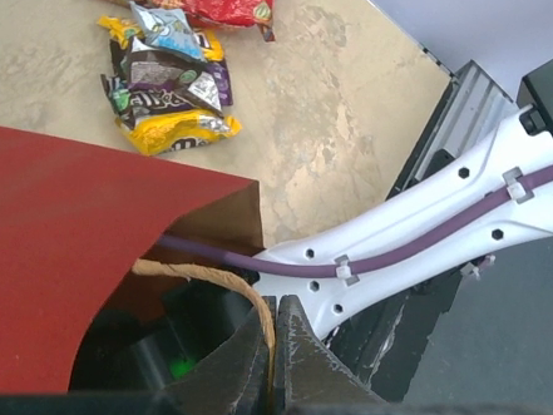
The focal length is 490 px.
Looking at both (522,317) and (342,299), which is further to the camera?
(522,317)

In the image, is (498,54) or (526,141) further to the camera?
(498,54)

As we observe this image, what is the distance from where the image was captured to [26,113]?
0.485m

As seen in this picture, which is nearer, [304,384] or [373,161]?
[304,384]

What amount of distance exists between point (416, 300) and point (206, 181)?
43.2cm

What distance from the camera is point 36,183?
9.04 inches

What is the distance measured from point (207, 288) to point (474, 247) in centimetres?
14.7

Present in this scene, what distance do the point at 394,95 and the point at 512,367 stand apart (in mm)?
405

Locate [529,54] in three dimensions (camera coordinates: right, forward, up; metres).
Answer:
(0.385, 0.722, 0.233)

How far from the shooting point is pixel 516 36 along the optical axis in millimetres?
714

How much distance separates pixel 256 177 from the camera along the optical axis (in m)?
0.563

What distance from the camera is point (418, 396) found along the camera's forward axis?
0.546m

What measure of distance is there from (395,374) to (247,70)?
40.0cm

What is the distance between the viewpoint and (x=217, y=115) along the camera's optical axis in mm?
521

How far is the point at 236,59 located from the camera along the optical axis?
0.604 meters

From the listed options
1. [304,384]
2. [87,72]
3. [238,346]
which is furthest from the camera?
[87,72]

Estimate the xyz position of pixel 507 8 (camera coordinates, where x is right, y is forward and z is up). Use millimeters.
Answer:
(333, 688, 288)

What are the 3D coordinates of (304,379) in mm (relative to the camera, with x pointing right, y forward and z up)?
(5, 83, -29)

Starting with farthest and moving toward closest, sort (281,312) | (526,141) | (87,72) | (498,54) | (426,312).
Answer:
(498,54) → (426,312) → (87,72) → (526,141) → (281,312)

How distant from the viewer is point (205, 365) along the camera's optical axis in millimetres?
91

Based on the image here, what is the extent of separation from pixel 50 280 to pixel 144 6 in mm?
432

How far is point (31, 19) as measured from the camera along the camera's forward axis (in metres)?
0.519

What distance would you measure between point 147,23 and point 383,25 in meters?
0.390
